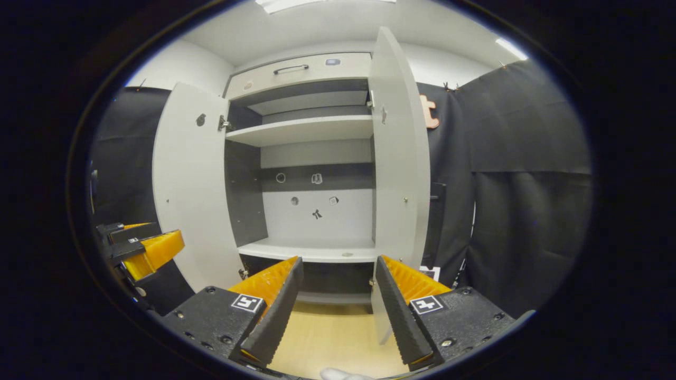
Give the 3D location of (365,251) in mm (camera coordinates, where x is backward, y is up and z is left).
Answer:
(-545, -222, -89)

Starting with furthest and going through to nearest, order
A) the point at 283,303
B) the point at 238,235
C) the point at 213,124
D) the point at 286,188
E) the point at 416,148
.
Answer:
the point at 286,188
the point at 238,235
the point at 213,124
the point at 416,148
the point at 283,303

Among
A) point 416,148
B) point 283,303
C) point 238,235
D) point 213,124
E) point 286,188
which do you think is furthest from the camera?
point 286,188

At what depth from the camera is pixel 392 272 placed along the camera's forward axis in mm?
114

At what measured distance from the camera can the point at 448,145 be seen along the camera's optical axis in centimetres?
86.4

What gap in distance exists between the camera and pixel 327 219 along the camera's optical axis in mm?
785

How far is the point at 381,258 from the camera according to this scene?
5.48 inches

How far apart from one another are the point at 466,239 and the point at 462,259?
202 millimetres

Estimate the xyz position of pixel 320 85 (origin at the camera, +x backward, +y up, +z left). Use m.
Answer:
(-0.428, 0.390, 0.061)

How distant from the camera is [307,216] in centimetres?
79.0

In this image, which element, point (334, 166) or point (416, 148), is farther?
point (334, 166)

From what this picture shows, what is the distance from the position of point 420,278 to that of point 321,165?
70.2 cm

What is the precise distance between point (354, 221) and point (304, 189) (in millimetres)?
286

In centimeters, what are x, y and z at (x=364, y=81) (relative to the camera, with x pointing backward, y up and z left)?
(-39.8, 38.6, -7.4)

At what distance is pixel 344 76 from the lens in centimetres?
37.8

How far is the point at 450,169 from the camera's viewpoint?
2.888 ft

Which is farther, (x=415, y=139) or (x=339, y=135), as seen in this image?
(x=339, y=135)

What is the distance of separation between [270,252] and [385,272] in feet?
1.737

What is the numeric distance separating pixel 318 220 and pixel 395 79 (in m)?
0.723

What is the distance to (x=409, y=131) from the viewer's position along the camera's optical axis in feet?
0.484

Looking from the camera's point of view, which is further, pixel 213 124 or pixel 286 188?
pixel 286 188

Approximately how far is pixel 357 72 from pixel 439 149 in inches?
29.73

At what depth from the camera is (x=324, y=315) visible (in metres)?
0.556
